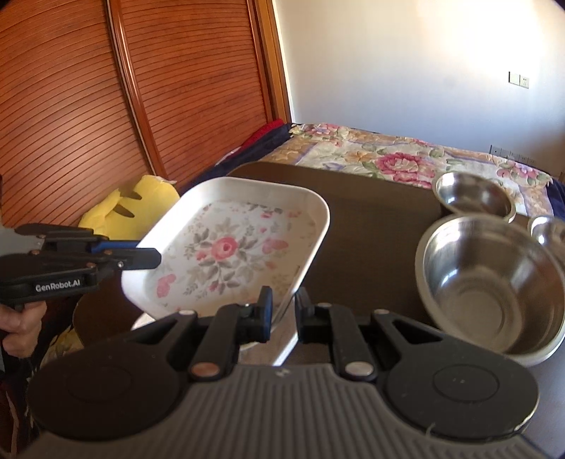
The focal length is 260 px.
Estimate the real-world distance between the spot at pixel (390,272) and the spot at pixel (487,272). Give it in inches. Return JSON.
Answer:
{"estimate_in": 4.5}
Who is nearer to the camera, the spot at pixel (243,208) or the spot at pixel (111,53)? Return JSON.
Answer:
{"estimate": "spot at pixel (243,208)"}
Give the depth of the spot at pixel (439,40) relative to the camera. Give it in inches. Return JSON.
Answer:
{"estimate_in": 46.5}
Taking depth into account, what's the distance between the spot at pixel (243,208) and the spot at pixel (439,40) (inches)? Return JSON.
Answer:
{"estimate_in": 76.5}
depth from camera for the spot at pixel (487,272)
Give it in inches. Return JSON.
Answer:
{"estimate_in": 8.6}
